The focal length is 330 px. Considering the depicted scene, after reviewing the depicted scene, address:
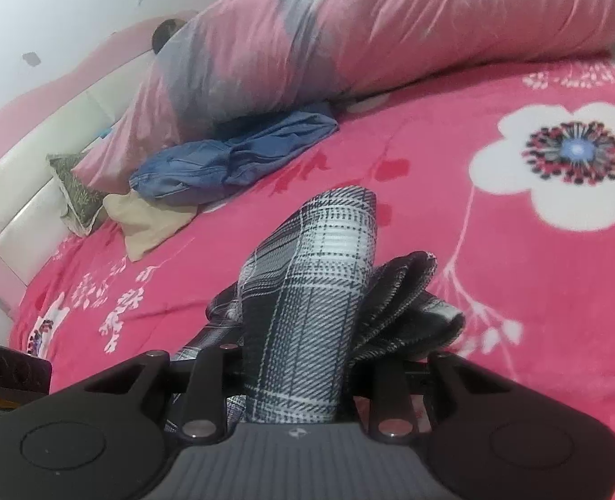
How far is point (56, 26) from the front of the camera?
2.705ft

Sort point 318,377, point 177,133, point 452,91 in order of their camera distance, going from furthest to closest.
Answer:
point 177,133, point 452,91, point 318,377

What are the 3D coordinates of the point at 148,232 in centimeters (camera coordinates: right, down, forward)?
(-28.7, -3.2, 55.2)

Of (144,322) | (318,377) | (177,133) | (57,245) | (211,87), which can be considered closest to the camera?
(318,377)

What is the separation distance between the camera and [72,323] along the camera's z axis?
473 millimetres

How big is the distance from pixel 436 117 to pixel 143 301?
48.9 centimetres

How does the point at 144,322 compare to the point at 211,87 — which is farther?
the point at 211,87

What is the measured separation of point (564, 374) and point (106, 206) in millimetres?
792

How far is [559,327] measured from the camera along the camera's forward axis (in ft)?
0.533

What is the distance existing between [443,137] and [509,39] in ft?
0.797

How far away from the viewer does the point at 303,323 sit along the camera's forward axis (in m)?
0.075

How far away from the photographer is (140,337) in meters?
0.358

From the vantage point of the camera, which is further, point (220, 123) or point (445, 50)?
point (220, 123)

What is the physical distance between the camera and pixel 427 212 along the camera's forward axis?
31.1 centimetres

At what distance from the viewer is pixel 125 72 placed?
105.6 centimetres

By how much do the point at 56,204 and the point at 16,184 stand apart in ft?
0.562

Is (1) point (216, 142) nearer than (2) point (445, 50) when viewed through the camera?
No

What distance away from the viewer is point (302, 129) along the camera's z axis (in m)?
0.570

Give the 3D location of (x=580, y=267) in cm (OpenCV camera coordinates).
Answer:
(19.9, 1.3, 18.2)

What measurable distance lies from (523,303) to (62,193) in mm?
1201

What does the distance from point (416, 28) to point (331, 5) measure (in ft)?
0.450

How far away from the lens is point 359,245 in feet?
0.255

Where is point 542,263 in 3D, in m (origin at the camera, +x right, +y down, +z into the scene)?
(0.176, 0.010, 0.203)
